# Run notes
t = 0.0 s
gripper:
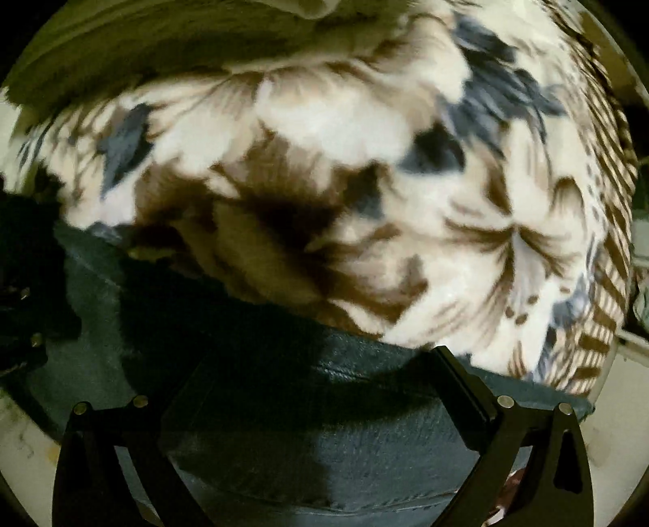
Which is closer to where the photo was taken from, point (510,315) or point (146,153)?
point (146,153)
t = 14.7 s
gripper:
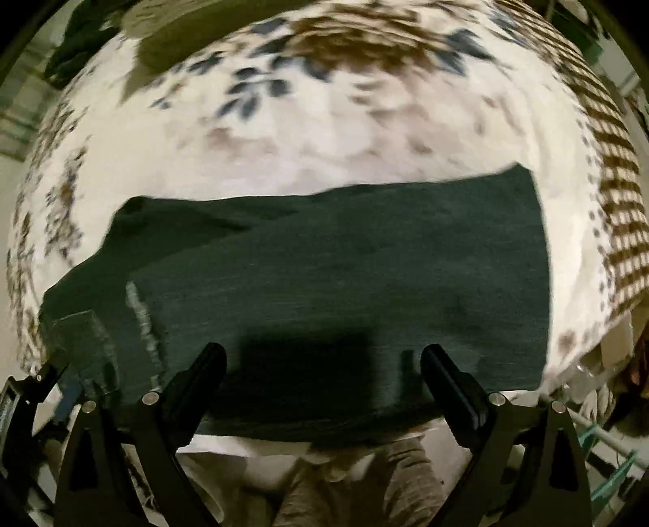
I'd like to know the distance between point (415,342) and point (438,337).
0.013 m
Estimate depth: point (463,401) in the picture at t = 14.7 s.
0.067 m
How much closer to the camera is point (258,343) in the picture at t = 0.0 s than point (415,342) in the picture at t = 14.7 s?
0.027 m
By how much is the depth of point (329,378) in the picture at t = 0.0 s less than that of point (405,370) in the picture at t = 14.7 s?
0.021 m
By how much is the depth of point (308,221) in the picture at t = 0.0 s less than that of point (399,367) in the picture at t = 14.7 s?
0.035 m
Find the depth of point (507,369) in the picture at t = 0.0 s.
0.095 m
